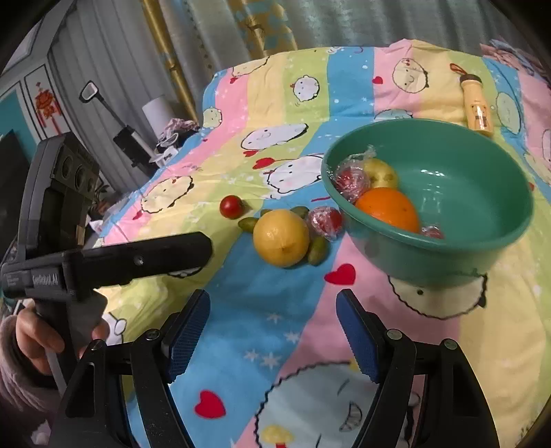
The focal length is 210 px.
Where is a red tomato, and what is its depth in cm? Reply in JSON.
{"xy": [232, 207], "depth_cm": 27.6}
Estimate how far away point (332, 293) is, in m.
0.169
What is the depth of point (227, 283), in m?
0.212
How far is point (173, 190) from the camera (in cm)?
42.2
